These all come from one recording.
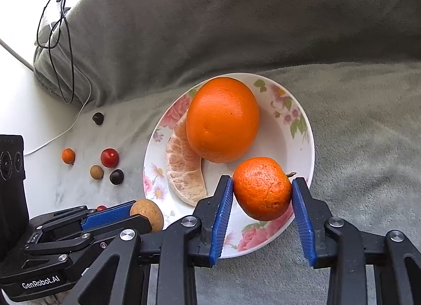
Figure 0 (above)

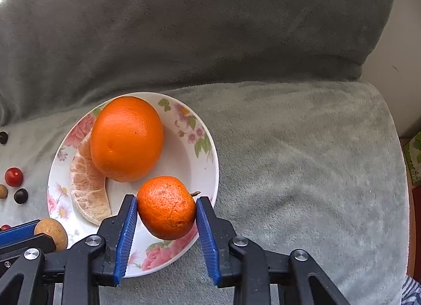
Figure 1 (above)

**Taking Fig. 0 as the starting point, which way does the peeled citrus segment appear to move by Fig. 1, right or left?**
left

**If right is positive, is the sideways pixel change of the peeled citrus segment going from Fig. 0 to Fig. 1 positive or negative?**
negative

